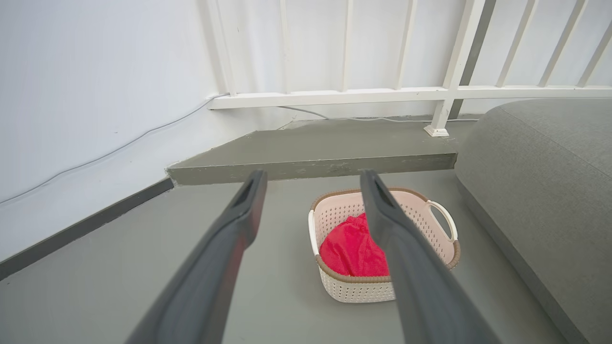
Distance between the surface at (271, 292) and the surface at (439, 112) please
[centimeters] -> The 3D distance between the surface at (271, 292) and the surface at (439, 112) comes to 85.3 cm.
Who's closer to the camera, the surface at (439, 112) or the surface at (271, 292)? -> Comparing how far the surface at (439, 112) and the surface at (271, 292) are from the camera, the nearer is the surface at (271, 292).
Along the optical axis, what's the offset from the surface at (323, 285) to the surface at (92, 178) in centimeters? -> The depth of the surface at (92, 178) minus the depth of the surface at (323, 285) comes out to 9.4 cm.
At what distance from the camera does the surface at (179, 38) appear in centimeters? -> The image puts the surface at (179, 38) at a depth of 65.1 cm.
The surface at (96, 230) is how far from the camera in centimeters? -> From where the picture was taken, the surface at (96, 230) is about 67.2 cm away.
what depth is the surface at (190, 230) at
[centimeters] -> The surface at (190, 230) sits 67.3 cm from the camera.
